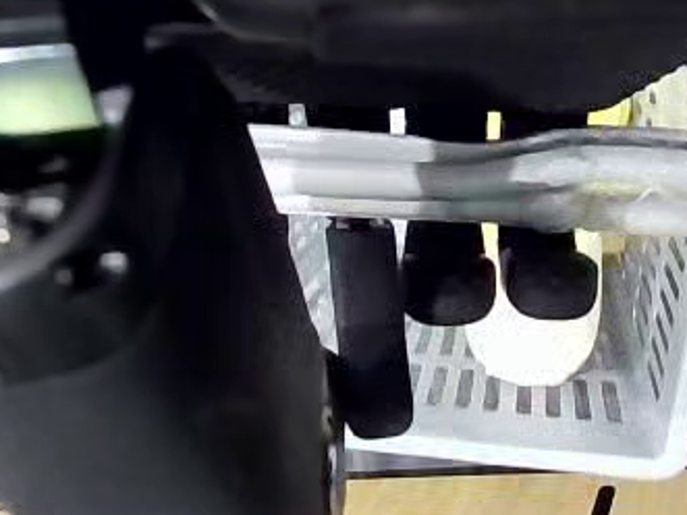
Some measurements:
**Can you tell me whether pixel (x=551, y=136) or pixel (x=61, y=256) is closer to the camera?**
Pixel (x=61, y=256).

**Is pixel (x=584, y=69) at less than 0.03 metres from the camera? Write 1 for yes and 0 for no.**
0

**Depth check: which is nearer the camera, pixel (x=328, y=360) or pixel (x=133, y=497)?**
Pixel (x=133, y=497).

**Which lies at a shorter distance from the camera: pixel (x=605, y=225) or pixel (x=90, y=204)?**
Pixel (x=90, y=204).

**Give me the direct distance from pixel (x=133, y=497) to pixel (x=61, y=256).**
Roughly 0.03 metres.

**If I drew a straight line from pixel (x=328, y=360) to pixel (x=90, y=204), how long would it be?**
Roughly 0.06 metres.

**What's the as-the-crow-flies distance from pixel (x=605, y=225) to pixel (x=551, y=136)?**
Roughly 0.02 metres.

